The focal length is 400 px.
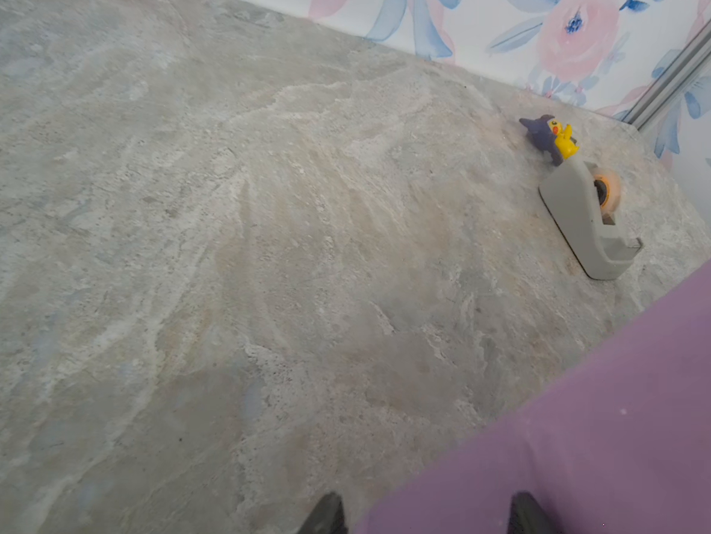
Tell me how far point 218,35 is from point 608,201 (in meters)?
0.38

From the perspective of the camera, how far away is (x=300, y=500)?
0.638 feet

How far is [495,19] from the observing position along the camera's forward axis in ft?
1.68

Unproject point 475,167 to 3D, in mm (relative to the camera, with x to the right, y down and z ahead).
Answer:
(124, -95, 403)

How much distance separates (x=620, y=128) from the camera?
2.055 ft

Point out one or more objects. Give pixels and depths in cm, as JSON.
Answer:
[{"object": "little yellow-and-purple toy", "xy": [550, 137], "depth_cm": 44.9}, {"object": "grey tape dispenser", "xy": [592, 225], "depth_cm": 36.1}]

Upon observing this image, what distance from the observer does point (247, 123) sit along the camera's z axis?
0.33 metres

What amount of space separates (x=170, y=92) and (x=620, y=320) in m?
0.41

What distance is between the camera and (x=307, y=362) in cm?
23.4

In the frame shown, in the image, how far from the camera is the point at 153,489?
7.27 inches

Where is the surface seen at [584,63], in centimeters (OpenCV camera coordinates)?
(36.1, -30.0, 59.1)

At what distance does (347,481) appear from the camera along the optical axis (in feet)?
0.67

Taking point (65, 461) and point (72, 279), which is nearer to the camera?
point (65, 461)

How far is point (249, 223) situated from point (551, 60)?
0.54 m

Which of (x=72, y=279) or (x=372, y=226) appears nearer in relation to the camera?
(x=72, y=279)

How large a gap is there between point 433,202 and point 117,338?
0.24 meters

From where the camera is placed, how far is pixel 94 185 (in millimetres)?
258

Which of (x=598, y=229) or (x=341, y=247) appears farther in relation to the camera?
(x=598, y=229)
